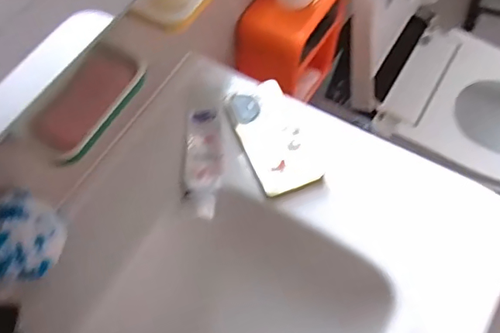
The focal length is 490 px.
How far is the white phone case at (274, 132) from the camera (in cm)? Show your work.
Endpoints: (253, 87), (303, 189)
Real span ≈ 14.6 cm
Span in pixels = √((303 - 253)² + (189 - 87)²) = 114 px
Depth = focal length × real span / span in pixels = 490 × 14.6 / 114 = 62.8 cm
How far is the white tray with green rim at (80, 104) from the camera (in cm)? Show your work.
Endpoints: (130, 55), (47, 152)
Real span ≈ 12.0 cm
Span in pixels = √((130 - 47)² + (152 - 55)²) = 128 px
Depth = focal length × real span / span in pixels = 490 × 12.0 / 128 = 45.9 cm
